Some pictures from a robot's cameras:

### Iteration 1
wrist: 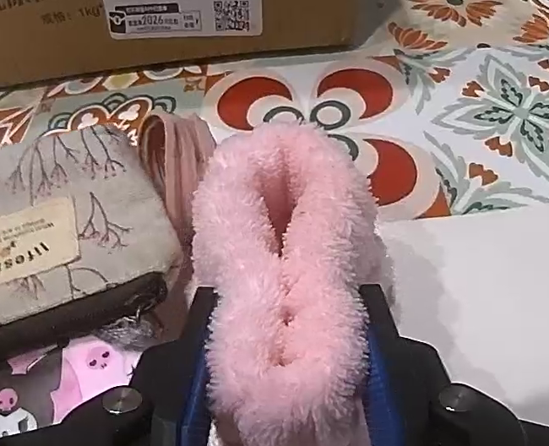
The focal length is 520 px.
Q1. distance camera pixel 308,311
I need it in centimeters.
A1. 9.8 cm

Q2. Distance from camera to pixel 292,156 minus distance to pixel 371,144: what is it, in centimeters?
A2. -7.2 cm

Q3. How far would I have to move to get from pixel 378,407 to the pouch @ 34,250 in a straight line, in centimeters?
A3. 10.3 cm

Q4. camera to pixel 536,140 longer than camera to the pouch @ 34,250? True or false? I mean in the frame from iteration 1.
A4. true


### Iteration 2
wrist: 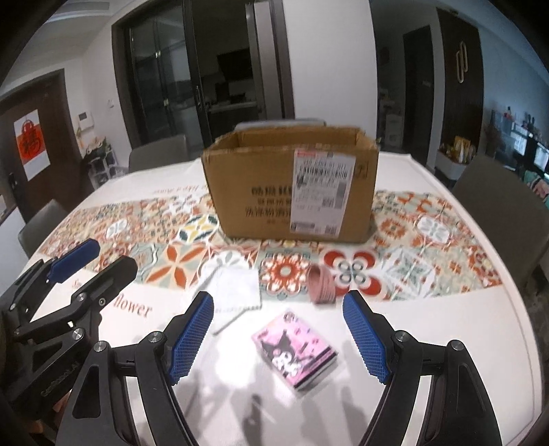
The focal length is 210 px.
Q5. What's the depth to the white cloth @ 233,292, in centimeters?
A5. 26.2 cm

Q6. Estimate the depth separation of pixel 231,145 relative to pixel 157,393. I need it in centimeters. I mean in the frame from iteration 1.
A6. 4.8 cm

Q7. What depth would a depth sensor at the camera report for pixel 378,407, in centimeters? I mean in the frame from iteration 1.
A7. 8.3 cm

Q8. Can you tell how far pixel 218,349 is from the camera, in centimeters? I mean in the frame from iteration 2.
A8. 20.5 cm

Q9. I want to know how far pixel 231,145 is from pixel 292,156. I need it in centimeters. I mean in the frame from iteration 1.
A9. 1.6 cm

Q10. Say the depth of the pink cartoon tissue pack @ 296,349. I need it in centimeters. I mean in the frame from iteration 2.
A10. 17.4 cm

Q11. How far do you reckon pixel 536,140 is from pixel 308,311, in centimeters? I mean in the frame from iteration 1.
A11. 14.1 cm

